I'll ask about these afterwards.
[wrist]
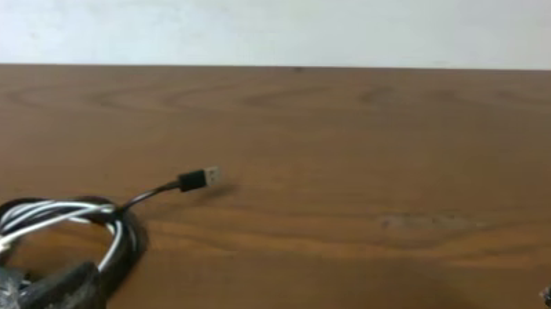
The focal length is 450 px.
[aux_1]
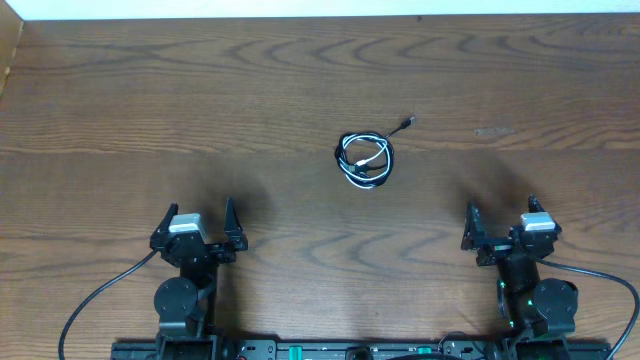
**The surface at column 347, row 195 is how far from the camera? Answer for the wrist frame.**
38.3 cm

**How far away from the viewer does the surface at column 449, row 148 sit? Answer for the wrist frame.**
43.0 cm

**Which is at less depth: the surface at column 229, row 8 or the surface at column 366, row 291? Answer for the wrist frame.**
the surface at column 366, row 291

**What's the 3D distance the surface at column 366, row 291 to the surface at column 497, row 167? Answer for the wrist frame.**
19.3 cm

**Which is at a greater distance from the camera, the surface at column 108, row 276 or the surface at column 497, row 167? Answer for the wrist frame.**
the surface at column 497, row 167

